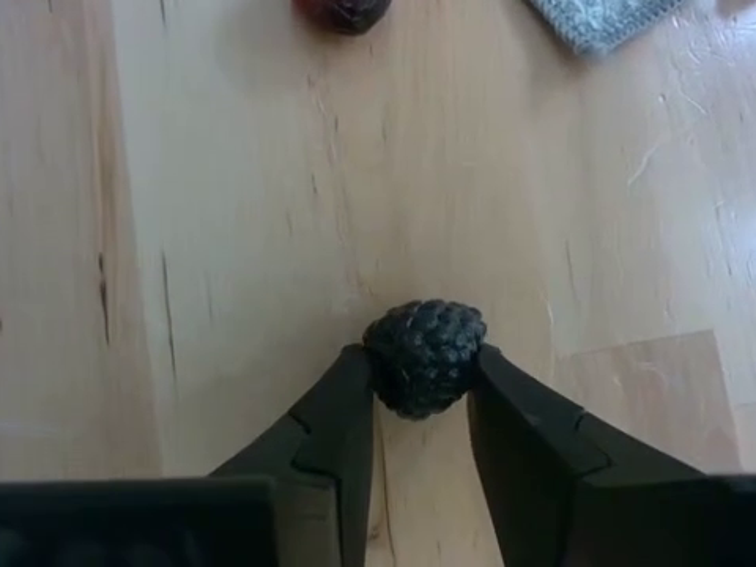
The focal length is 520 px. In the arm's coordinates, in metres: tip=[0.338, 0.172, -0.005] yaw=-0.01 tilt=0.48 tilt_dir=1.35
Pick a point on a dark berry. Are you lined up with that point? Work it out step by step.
Dark berry: pixel (422, 340)
Spot straight below the gripper: (432, 370)
Error right in the image ~ -0.004 m
Error up in the image ~ 0.006 m
Image right, in the arm's axes = (cos(yaw), sin(yaw)) = (cos(-0.01), sin(-0.01)) = (1.000, -0.010)
Image up, in the arm's axes = (-sin(yaw), cos(yaw)) = (0.010, 1.000)
Move = error right * image right + error up * image up = -0.004 * (1.000, -0.010) + 0.006 * (0.010, 1.000) = (-0.004, 0.006) m
New position = tip + move = (0.338, 0.172) + (-0.004, 0.006) = (0.334, 0.178) m
Distance to move = sqrt((-0.004)**2 + 0.006**2) = 0.007 m
Lined up (within 0.02 m)? 0.007 < 0.02, so yes
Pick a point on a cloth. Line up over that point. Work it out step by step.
Cloth: pixel (597, 24)
Spot straight below the gripper: (432, 370)
Error right in the image ~ 0.047 m
Error up in the image ~ 0.089 m
Image right, in the arm's axes = (cos(yaw), sin(yaw)) = (cos(-0.01), sin(-0.01)) = (1.000, -0.010)
Image up, in the arm's axes = (-sin(yaw), cos(yaw)) = (0.010, 1.000)
Move = error right * image right + error up * image up = 0.047 * (1.000, -0.010) + 0.089 * (0.010, 1.000) = (0.048, 0.089) m
New position = tip + move = (0.338, 0.172) + (0.048, 0.089) = (0.386, 0.261) m
Distance to move = sqrt(0.048**2 + 0.089**2) = 0.101 m
Lined up already (within 0.02 m)? 0.101 >= 0.02, so no
